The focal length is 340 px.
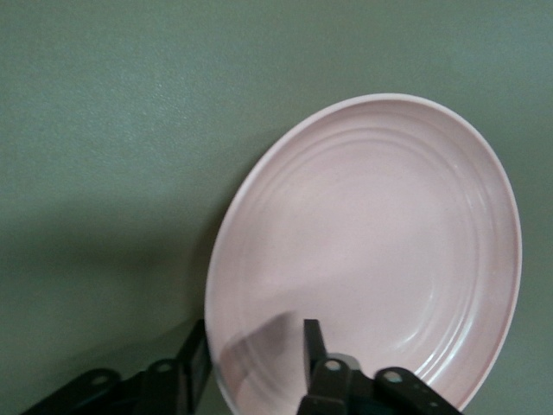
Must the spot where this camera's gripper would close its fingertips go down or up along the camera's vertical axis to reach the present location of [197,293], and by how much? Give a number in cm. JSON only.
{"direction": "up", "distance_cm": 2.4}

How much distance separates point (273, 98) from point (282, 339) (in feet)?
0.388

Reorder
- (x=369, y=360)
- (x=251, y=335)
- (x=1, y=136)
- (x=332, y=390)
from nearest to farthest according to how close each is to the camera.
(x=332, y=390)
(x=1, y=136)
(x=251, y=335)
(x=369, y=360)

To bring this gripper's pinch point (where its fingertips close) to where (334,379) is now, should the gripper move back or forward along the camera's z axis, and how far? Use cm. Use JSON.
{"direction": "back", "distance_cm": 5.7}

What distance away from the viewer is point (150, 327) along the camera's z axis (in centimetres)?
15.0

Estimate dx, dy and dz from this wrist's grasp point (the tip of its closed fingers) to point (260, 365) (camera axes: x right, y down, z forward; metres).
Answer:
(0.001, 0.011, -0.005)

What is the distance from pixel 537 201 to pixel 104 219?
0.284 metres

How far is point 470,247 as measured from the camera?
0.675 ft

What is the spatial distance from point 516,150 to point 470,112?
5.2 cm

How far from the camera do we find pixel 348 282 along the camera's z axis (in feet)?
0.586

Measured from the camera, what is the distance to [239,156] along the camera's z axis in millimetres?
159

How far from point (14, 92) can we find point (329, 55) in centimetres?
13.9

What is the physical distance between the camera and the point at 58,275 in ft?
0.444

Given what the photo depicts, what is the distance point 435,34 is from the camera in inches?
7.79

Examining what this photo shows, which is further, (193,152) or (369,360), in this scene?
(369,360)

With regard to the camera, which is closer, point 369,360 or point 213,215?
point 213,215

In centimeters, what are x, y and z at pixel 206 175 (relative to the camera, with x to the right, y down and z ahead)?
(-3.4, -1.6, 15.4)

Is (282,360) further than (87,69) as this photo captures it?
Yes

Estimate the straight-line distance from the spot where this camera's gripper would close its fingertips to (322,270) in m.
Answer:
0.046

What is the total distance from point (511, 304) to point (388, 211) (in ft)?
0.343

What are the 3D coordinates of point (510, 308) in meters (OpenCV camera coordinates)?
(0.144, 0.060, 0.206)

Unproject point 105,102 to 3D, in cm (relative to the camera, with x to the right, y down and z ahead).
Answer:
(-7.1, -4.5, 13.7)

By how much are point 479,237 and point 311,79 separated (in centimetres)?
14.0

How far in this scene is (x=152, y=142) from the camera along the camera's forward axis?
0.145 metres

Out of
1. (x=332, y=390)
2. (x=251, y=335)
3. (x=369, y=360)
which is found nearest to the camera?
(x=332, y=390)

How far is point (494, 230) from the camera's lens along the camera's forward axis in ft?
0.668

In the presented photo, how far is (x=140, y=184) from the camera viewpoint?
14.4cm
